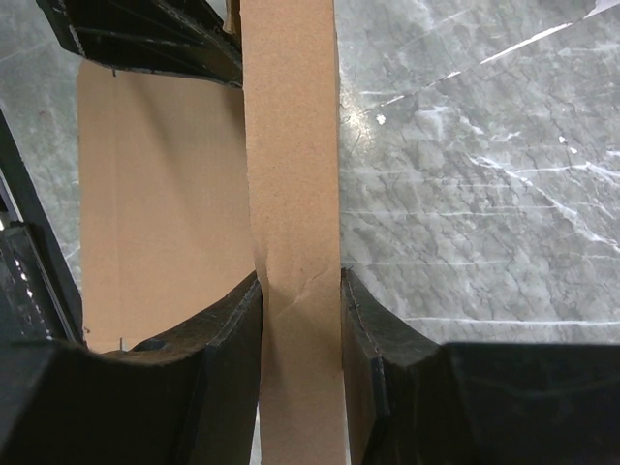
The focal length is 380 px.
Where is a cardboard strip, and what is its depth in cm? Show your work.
Pixel: (289, 36)
Endpoints: (253, 234), (338, 230)
Apparent span = sqrt((338 - 253)**2 + (234 - 230)**2) = 85 px
True span ~ 2.8 cm
Depth = focal length * true span / apparent span = 380 * 2.8 / 85 = 12.5 cm
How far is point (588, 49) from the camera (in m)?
0.249
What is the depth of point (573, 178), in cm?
25.4
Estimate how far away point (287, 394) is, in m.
0.128
